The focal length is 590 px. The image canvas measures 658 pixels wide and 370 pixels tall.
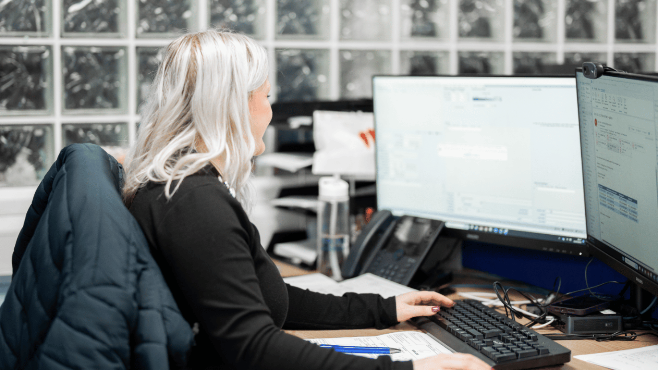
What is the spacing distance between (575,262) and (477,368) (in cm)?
61

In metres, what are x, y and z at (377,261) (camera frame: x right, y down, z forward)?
(0.13, 0.20, 1.58)

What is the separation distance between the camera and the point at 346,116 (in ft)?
6.07

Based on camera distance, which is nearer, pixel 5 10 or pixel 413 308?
pixel 413 308

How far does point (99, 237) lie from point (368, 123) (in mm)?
1178

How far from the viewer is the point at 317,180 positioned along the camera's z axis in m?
2.04

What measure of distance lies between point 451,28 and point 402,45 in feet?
0.83

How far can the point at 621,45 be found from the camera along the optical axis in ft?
9.29

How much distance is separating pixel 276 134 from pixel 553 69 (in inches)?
42.6

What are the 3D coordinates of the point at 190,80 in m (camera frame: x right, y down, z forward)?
(-0.23, -0.17, 0.99)

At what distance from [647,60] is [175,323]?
284 centimetres

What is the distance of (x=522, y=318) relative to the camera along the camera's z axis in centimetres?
126

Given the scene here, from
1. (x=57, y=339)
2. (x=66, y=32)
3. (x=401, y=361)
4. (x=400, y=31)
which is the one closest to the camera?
(x=57, y=339)

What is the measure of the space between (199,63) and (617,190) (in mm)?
797

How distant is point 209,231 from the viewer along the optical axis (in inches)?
34.2

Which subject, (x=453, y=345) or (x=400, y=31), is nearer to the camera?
(x=453, y=345)

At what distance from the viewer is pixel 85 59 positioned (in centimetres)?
198

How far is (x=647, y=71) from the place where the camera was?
2904 mm

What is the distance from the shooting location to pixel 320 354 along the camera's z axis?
0.88 meters

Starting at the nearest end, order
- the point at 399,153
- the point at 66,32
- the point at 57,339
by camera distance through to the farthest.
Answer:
1. the point at 57,339
2. the point at 399,153
3. the point at 66,32

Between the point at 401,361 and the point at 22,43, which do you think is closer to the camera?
the point at 401,361

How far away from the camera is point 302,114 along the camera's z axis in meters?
1.97

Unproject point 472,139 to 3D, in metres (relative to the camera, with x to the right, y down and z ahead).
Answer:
(0.36, -0.11, 1.47)
